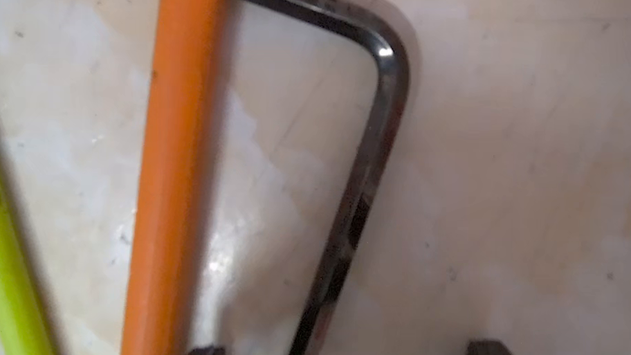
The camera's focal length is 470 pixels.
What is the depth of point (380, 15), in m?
0.09
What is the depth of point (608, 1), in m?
0.09
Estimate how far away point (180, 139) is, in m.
0.09
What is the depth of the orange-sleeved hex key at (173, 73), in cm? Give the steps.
Actual span ~ 1.1 cm
Edges: (151, 71), (213, 78)
Span in the image = sqrt((213 - 151)**2 + (78 - 71)**2) = 62 px
Depth = focal length * actual span / span in the image = 470 * 1.1 / 62 = 8.3 cm
